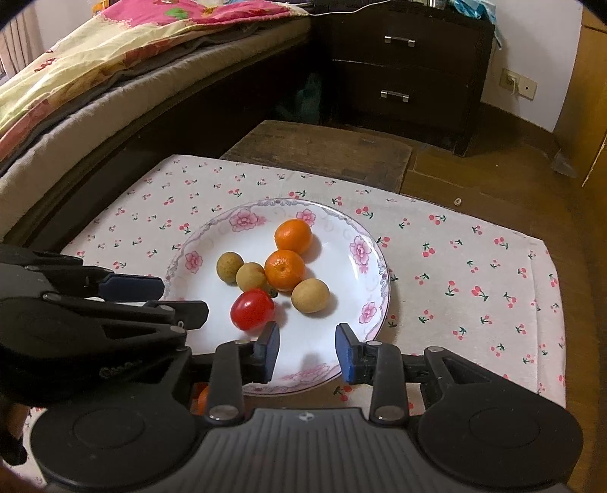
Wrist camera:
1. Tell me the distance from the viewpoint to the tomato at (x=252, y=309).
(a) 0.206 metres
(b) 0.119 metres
a
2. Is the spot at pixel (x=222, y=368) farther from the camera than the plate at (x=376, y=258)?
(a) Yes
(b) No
b
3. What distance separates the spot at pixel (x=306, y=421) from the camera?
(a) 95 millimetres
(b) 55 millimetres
b
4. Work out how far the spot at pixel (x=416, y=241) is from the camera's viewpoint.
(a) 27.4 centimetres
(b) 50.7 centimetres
a
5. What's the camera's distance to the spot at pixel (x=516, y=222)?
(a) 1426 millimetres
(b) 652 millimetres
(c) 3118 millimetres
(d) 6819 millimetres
b
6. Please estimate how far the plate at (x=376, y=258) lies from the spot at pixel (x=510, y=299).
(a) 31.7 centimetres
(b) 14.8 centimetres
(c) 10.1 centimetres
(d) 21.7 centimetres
b
